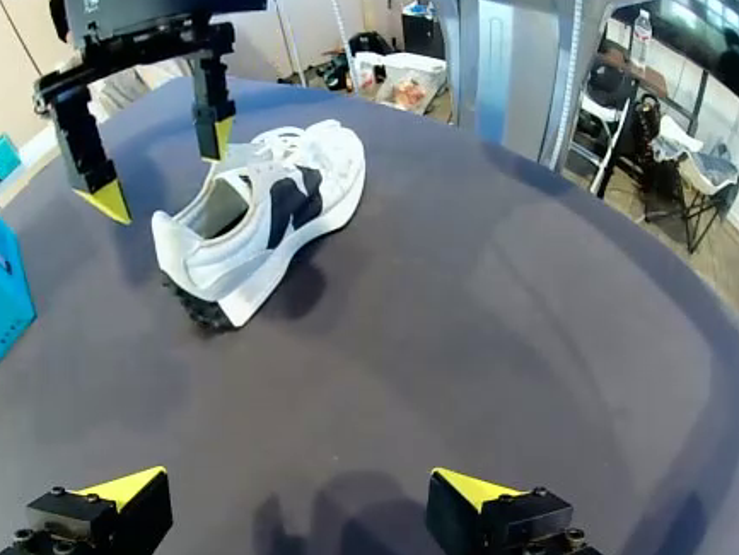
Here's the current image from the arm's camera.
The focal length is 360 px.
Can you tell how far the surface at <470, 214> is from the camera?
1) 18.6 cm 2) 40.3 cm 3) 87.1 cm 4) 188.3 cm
2)
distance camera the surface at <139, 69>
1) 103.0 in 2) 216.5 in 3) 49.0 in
3)
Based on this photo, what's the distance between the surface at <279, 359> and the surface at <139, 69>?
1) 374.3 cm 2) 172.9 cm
2)
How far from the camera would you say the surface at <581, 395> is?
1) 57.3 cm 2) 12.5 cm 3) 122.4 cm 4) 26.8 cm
4)
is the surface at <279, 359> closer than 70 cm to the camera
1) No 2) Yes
2)
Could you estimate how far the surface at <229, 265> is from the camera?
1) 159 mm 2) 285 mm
2)
